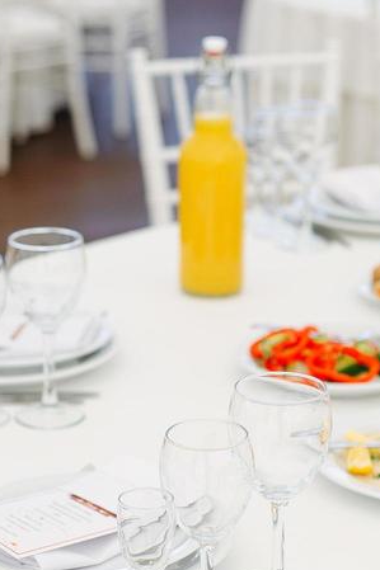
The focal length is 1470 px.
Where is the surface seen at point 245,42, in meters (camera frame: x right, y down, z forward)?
(0.20, -0.87, 5.37)

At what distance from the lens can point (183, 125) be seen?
3.39 metres

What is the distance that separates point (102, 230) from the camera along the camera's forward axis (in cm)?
548

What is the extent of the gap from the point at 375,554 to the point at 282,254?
97cm

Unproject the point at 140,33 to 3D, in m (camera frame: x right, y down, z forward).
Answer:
(-0.24, -1.20, 7.12)

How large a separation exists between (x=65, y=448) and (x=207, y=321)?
439mm

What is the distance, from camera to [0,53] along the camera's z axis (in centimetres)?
625

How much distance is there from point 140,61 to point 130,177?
10.3 feet

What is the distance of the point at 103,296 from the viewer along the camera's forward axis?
2.13 m

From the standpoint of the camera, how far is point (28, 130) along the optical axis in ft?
23.4

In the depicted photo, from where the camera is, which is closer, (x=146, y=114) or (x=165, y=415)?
(x=165, y=415)

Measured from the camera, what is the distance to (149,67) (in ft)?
10.3

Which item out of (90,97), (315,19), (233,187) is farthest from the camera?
(90,97)

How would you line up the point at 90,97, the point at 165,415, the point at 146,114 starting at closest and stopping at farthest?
the point at 165,415 < the point at 146,114 < the point at 90,97

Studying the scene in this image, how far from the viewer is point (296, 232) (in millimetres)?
2358

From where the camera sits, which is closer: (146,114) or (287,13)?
(146,114)

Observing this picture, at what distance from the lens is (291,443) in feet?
4.06

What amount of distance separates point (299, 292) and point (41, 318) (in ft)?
1.74

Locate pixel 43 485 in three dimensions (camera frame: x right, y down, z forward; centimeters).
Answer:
(-15, 20, 149)

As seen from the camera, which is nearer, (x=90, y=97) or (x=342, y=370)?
(x=342, y=370)

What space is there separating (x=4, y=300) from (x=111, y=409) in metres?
0.18

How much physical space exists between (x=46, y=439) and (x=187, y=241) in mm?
508

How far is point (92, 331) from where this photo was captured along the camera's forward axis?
1.89 m
